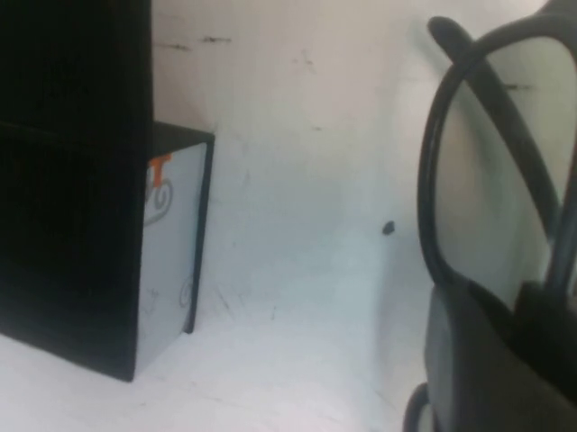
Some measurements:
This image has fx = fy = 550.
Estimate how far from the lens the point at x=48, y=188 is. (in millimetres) 132
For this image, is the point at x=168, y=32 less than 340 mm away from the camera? yes
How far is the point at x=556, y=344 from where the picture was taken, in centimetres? 10.2
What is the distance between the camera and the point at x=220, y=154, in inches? 6.1
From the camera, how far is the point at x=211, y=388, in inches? 7.1
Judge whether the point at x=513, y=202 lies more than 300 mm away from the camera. no
